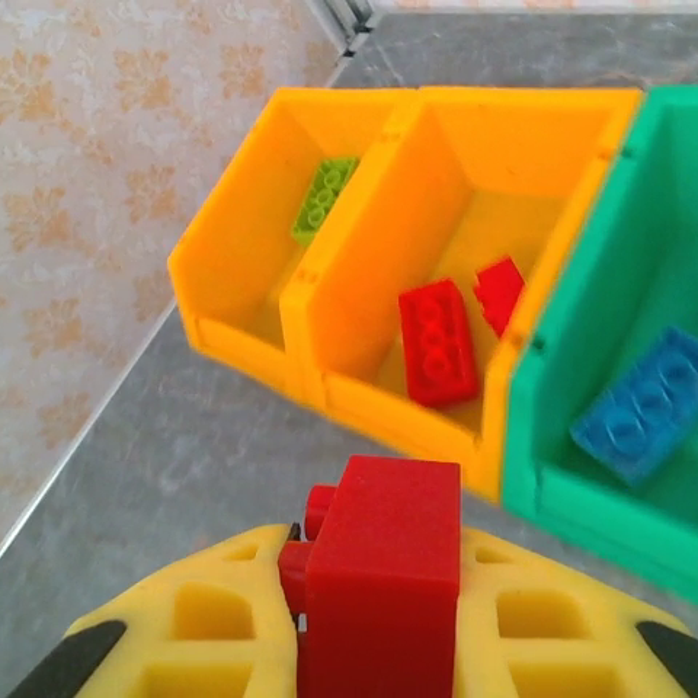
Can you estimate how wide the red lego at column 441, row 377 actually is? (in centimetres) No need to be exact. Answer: 4 cm
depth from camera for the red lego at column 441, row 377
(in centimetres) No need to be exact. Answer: 29 cm
